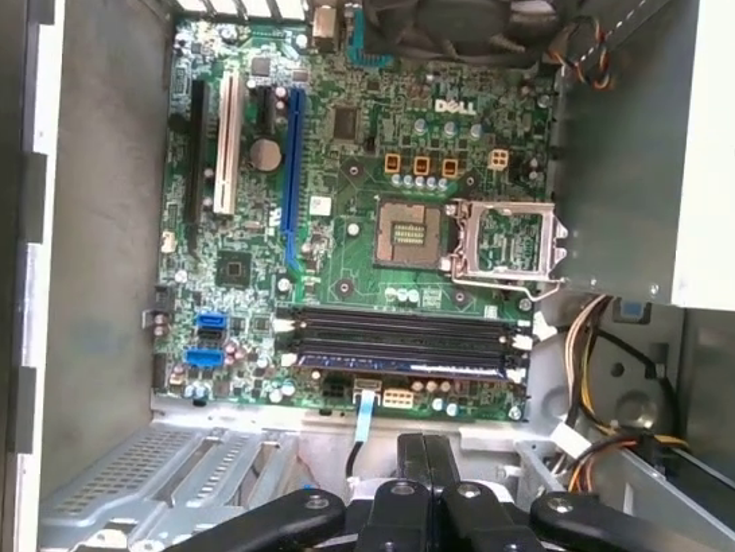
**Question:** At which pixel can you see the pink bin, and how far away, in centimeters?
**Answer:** not in this picture

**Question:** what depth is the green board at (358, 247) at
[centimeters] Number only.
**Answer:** 34.4

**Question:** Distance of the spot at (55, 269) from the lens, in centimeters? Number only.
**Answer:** 24.0

